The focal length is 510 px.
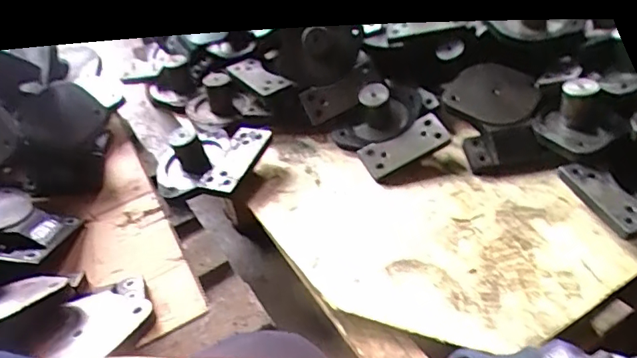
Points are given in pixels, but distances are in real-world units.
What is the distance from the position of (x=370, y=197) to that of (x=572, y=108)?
0.318 metres

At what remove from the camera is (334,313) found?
63.7 cm

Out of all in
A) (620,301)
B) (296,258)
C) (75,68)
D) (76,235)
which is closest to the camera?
(620,301)

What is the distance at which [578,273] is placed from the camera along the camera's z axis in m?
0.637

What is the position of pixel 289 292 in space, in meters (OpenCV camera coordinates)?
(-0.047, 0.185, 0.836)

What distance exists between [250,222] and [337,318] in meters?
0.290

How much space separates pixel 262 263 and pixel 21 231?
352 mm

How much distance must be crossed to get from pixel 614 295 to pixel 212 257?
0.522 meters

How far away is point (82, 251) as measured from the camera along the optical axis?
0.772 m

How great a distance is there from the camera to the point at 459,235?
0.697 meters

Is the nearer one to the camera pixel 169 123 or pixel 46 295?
pixel 46 295

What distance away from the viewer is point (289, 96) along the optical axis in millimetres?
790

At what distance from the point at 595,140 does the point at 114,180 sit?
75.1 centimetres

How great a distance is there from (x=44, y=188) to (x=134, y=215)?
188 mm

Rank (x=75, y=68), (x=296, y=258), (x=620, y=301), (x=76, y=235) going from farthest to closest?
(x=75, y=68)
(x=76, y=235)
(x=296, y=258)
(x=620, y=301)

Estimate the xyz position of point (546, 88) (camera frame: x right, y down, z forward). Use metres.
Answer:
(0.344, -0.137, 0.771)

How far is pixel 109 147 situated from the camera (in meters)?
0.852

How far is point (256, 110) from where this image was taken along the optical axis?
2.606 ft

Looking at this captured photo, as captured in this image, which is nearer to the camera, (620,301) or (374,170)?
(620,301)

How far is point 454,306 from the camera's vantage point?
62.5 centimetres

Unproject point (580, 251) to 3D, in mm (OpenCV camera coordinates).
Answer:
(333, 93, 653)

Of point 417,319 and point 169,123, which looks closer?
point 417,319

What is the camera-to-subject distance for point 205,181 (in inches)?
29.29
